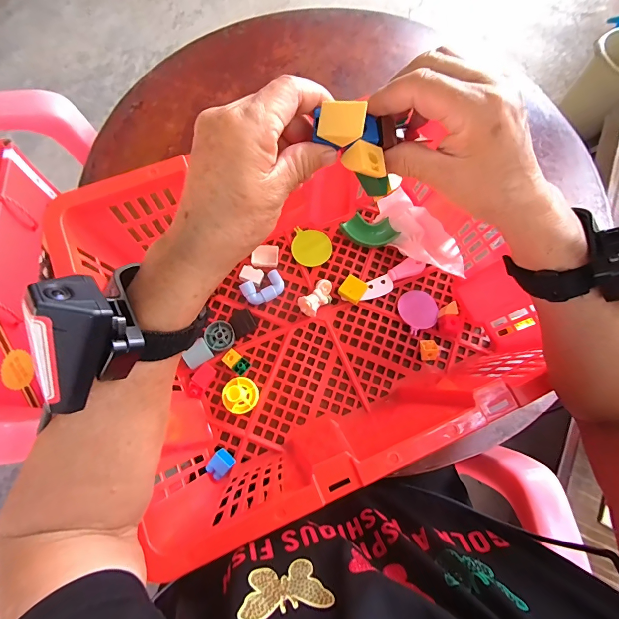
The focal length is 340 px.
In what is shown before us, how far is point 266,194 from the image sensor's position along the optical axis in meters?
0.193

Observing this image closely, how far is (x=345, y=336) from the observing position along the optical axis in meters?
0.462

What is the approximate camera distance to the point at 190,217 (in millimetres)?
191

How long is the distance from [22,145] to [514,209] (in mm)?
1367

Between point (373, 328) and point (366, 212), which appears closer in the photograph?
point (373, 328)

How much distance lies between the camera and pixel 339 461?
28.0 cm

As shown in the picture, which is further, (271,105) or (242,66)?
(242,66)

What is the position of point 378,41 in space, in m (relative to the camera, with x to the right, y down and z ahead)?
(0.127, -0.492, 0.631)

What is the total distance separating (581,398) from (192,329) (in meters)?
0.307

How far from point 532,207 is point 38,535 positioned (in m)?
0.353

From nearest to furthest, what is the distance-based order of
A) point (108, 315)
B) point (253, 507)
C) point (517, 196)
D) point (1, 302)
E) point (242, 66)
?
point (108, 315) → point (517, 196) → point (253, 507) → point (1, 302) → point (242, 66)

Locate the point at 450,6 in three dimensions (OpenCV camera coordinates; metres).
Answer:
(0.531, -1.143, 1.294)

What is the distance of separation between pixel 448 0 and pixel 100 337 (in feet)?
5.761

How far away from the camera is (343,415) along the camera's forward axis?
0.436 meters

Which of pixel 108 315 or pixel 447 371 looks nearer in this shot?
pixel 108 315

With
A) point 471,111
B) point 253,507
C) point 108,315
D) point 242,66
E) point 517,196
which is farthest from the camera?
point 242,66

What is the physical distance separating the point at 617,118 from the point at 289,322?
3.375ft

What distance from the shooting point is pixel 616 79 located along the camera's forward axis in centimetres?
95.4

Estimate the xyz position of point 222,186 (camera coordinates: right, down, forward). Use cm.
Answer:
(-4.6, -6.5, 18.1)

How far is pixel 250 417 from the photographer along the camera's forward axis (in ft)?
1.411

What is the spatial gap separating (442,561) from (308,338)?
0.908ft

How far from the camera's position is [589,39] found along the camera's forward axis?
1.272 metres

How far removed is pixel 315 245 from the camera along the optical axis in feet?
1.637
